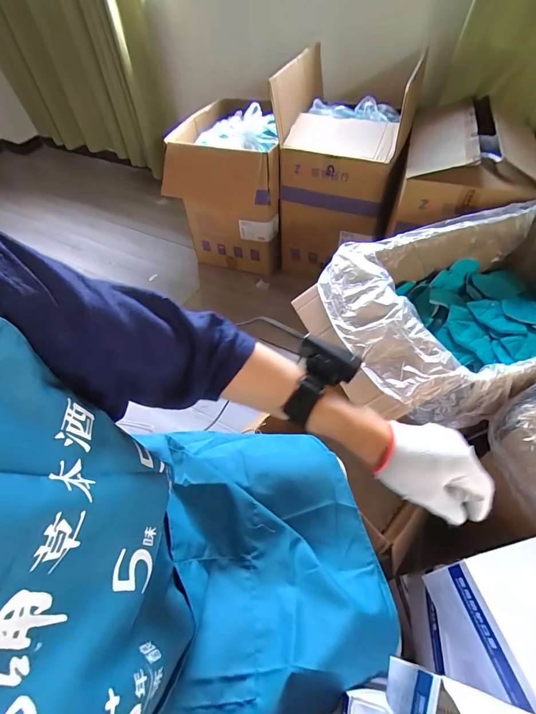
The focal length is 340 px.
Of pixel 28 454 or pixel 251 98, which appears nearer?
pixel 28 454

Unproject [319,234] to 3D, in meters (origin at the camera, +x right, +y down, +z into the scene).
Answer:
(0.223, -0.528, 1.464)

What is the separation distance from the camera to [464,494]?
357mm

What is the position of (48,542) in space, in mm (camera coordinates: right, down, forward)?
(-127, 107, 197)

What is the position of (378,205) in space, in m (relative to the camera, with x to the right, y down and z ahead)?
(0.417, -0.570, 1.283)

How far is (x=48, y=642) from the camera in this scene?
0.665 feet

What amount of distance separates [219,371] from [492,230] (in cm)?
93.2

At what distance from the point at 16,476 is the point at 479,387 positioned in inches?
25.56

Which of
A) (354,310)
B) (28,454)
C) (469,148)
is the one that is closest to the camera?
(28,454)

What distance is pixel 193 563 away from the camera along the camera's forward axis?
42.8 centimetres

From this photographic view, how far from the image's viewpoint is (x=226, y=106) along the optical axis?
4.787ft

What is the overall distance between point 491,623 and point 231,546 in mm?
349

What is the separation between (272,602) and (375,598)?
0.511ft

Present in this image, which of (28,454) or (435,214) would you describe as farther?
(435,214)

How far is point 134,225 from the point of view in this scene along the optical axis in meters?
1.869

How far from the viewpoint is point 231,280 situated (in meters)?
1.680

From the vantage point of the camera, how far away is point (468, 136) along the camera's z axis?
44.54 inches

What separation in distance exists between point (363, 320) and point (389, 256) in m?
0.236

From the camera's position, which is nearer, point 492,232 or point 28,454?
point 28,454

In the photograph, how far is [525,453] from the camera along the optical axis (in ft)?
1.744

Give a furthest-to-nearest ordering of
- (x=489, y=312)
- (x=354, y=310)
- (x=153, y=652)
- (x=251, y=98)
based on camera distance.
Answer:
(x=251, y=98)
(x=489, y=312)
(x=354, y=310)
(x=153, y=652)

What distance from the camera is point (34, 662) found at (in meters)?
0.192

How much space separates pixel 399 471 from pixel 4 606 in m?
0.309
